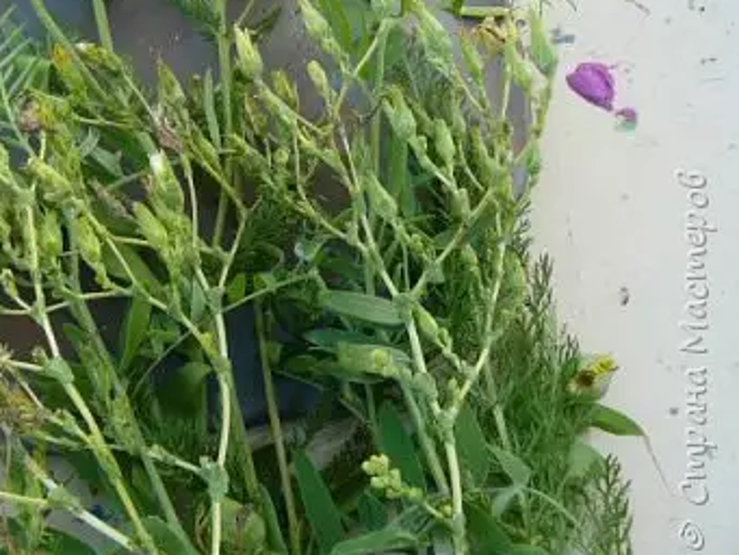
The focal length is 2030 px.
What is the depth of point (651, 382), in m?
0.566
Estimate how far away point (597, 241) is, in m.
0.576
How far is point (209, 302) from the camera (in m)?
0.442
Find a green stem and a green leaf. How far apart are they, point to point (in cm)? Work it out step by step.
Green stem: pixel (278, 434), depth ≈ 51.4 cm
Green leaf: pixel (317, 504), depth ≈ 48.4 cm
Offset across the image ≈ 1.5 cm
Depth offset = 51.4 − 48.4 = 3.0 cm
Straight-line distance = √(offset across the image² + depth offset²) = √(1.5² + 3.0²) = 3.4 cm
